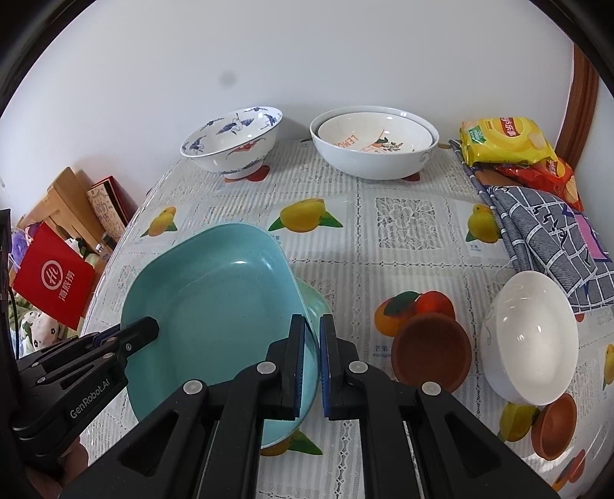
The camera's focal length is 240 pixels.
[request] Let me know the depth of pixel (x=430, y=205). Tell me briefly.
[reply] That's 27.8 centimetres.
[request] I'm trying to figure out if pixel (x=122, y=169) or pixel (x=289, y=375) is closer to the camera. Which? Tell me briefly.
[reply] Pixel (x=289, y=375), it seems.
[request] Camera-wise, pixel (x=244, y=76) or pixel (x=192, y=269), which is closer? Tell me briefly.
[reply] The nearer one is pixel (x=192, y=269).
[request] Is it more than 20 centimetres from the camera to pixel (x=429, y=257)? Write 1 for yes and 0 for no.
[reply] 1
